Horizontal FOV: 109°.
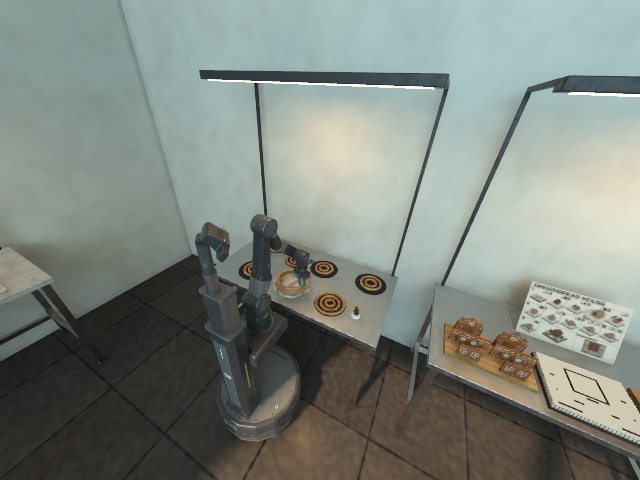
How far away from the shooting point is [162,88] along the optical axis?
2071 mm

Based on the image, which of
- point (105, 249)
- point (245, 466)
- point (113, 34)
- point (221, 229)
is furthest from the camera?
point (105, 249)

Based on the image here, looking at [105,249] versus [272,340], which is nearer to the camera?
[272,340]

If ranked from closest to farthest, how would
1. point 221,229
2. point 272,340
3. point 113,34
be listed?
1. point 221,229
2. point 272,340
3. point 113,34

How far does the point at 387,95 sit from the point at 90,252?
111.96 inches

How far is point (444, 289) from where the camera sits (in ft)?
5.218

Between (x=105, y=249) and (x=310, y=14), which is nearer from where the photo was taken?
(x=310, y=14)

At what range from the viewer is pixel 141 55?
2010 mm

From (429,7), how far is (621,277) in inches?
67.52

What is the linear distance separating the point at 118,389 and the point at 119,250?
132.8 centimetres

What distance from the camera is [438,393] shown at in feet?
5.889

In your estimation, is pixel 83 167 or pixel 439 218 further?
pixel 83 167

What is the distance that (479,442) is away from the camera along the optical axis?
1544 mm

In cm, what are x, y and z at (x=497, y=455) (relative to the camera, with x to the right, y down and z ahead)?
(116.3, 141.2, 149.1)

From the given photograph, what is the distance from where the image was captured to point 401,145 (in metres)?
1.409

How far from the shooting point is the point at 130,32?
1.952 m

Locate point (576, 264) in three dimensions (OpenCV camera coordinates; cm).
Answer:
(144.5, 13.8, 128.1)

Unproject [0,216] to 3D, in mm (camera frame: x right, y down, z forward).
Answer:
(-2276, -167, 1620)

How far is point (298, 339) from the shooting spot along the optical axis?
2.130m

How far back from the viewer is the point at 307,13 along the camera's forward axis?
4.339ft

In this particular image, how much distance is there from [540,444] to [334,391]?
1.427 metres

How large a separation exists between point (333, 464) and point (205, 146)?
2.663 m

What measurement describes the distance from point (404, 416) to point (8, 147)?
3220 mm
